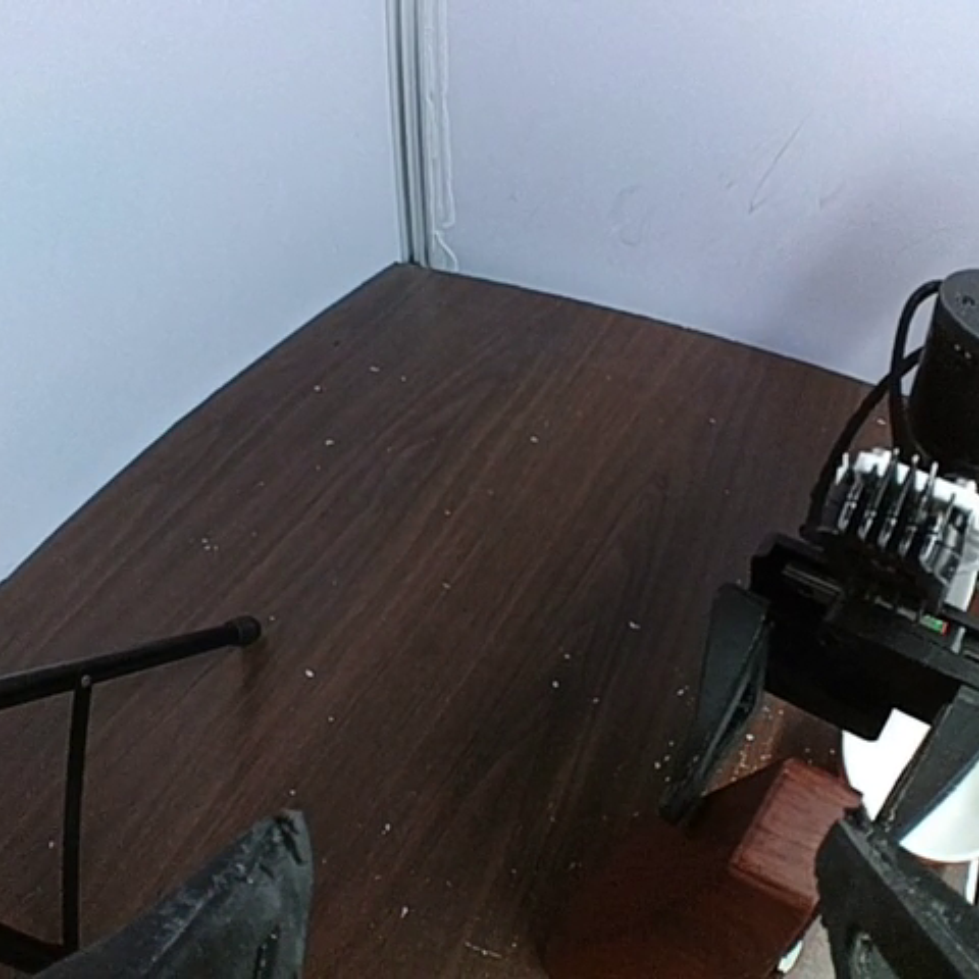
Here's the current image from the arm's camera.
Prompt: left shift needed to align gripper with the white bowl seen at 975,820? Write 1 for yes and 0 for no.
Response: 0

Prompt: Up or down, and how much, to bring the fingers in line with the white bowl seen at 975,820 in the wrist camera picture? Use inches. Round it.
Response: In the wrist view, the vertical jog that puts the tool tip in line with the white bowl seen at 975,820 is 8 in down.

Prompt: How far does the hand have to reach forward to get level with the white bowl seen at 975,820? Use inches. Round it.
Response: Along the tool axis, the white bowl seen at 975,820 sits beyond the tool tip by 6 in.

